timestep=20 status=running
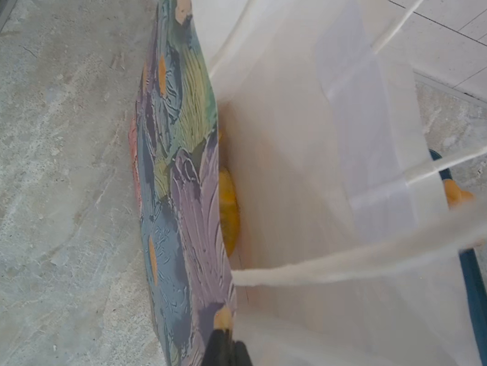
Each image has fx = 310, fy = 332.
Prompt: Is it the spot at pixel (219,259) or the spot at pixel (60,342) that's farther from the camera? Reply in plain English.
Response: Between the spot at pixel (60,342) and the spot at pixel (219,259), the one that lies farther from the camera is the spot at pixel (60,342).

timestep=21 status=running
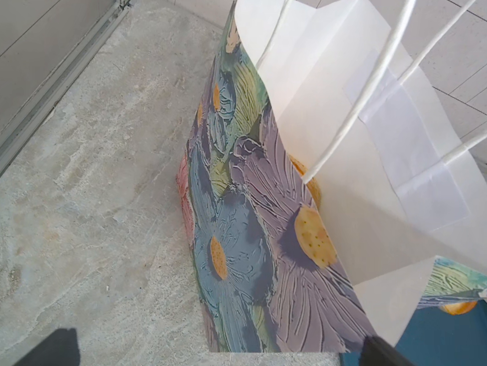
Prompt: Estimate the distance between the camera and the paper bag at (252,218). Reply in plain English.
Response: The paper bag at (252,218) lies at roughly 0.204 m from the camera.

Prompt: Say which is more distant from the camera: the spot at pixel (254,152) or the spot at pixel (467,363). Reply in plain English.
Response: Of the spot at pixel (254,152) and the spot at pixel (467,363), the more distant from the viewpoint is the spot at pixel (467,363).

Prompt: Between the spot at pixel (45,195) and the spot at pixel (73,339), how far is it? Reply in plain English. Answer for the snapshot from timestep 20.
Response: Measured in 3D, the distance from the spot at pixel (73,339) to the spot at pixel (45,195) is 0.140 m.

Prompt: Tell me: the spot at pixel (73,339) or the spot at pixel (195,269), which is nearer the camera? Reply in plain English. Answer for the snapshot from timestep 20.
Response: Of the spot at pixel (73,339) and the spot at pixel (195,269), the camera is closer to the spot at pixel (195,269).

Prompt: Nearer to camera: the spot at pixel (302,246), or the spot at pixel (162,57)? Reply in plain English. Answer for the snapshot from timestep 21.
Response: Between the spot at pixel (302,246) and the spot at pixel (162,57), the one more in the foreground is the spot at pixel (302,246).

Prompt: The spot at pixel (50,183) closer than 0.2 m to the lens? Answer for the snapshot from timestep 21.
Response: no

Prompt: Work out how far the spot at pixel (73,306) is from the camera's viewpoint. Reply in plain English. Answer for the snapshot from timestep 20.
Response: In camera coordinates, the spot at pixel (73,306) has a depth of 0.305 m.

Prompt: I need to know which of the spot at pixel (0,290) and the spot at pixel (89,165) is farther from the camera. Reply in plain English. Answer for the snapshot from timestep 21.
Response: Of the spot at pixel (0,290) and the spot at pixel (89,165), the one farther from the camera is the spot at pixel (89,165).

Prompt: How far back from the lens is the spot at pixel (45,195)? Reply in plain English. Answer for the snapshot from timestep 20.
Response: The spot at pixel (45,195) lies at roughly 0.315 m from the camera.

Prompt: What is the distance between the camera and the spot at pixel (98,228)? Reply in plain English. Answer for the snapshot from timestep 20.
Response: Seen from the camera, the spot at pixel (98,228) lies at a depth of 0.327 m.

